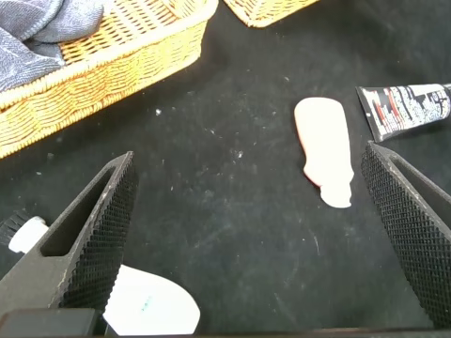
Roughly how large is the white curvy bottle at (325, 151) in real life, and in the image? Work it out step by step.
Physical span ≈ 11.6 cm
Endpoints: (317, 97), (335, 207)
Apparent span = √((335 - 317)² + (207 - 97)²) = 111 px
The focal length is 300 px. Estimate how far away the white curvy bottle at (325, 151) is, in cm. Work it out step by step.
Distance = focal length · physical span / apparent span = 300 · 11.6 / 111 = 31.4 cm
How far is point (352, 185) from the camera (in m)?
0.324
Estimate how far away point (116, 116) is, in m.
0.279
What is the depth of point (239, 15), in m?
0.363
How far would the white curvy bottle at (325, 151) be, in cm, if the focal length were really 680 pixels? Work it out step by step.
Distance = focal length · physical span / apparent span = 680 · 11.6 / 111 = 71.1 cm
